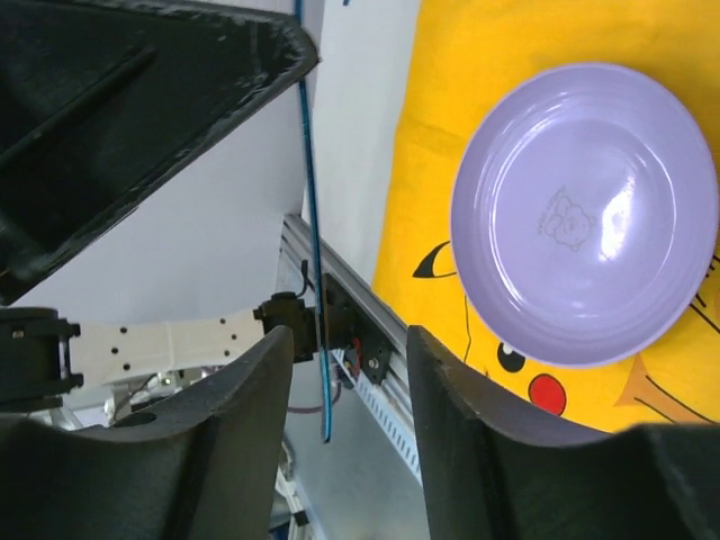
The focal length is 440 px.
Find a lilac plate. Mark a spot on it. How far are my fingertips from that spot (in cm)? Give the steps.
Where the fingertips would meet: pixel (348, 333), depth ~ 14.9 cm
Lilac plate: pixel (583, 224), depth ~ 29.9 cm
Forward = object depth - fingertip depth = 29.9 - 14.9 = 15.0 cm
Right of the fingertips ~ 15.6 cm
Down from the fingertips ~ -5.4 cm
Straight-line distance = sqrt(forward**2 + right**2 + down**2) = sqrt(15.0**2 + 15.6**2 + (-5.4)**2) = 22.3 cm
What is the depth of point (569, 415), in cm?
32.3
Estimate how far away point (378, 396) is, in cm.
56.8
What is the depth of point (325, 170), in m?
0.666
